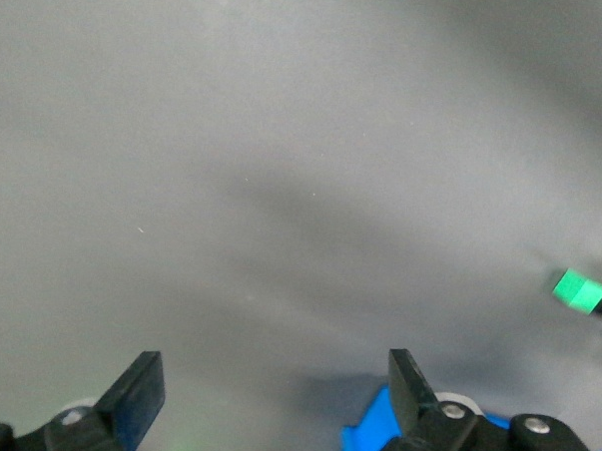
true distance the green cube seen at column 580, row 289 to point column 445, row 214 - 20.3 cm
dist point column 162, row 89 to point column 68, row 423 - 37.2 cm
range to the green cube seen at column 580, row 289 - 48.7 cm
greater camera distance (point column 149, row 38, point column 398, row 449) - Point column 149, row 38
